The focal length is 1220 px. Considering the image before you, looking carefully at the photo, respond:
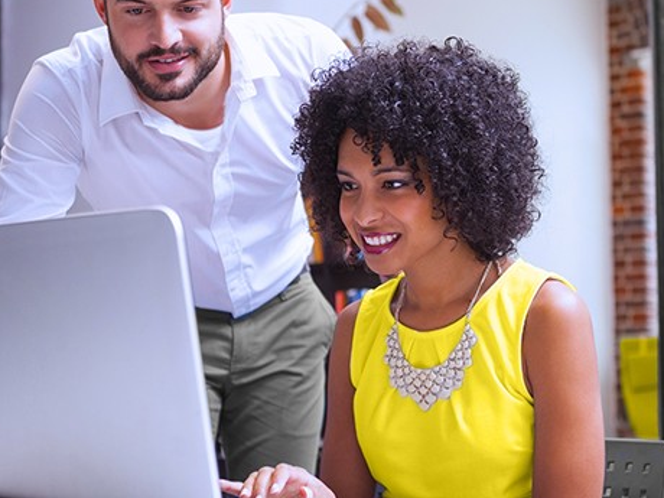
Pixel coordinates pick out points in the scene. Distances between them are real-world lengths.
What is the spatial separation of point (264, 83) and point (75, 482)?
1.11m

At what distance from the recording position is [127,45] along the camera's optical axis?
176 centimetres

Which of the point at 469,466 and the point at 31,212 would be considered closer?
the point at 469,466

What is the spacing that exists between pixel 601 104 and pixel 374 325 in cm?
585

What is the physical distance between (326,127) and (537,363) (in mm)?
442

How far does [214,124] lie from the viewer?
1.96m

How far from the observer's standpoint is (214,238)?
193cm

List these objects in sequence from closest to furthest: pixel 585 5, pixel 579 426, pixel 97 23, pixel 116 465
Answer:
1. pixel 116 465
2. pixel 579 426
3. pixel 97 23
4. pixel 585 5

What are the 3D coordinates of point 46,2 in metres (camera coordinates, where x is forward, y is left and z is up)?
(4.44, 1.05, 0.91)

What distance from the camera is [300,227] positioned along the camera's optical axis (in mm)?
2112

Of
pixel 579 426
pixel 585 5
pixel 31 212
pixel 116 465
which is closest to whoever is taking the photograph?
pixel 116 465

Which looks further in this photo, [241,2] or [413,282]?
[241,2]

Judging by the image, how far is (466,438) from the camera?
4.71 ft

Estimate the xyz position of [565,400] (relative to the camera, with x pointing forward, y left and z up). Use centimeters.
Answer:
(141, -26, -17)

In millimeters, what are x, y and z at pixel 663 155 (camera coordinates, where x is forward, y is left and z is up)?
(3036, -806, 229)

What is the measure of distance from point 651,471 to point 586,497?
0.14 meters

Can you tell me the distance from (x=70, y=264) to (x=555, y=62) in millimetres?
6158

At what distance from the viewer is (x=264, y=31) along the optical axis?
1968 mm

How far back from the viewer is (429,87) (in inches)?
62.1

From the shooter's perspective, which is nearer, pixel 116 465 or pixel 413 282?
pixel 116 465

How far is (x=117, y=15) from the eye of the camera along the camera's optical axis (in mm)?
1754

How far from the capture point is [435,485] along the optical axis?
1.46 m

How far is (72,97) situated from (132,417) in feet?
3.67
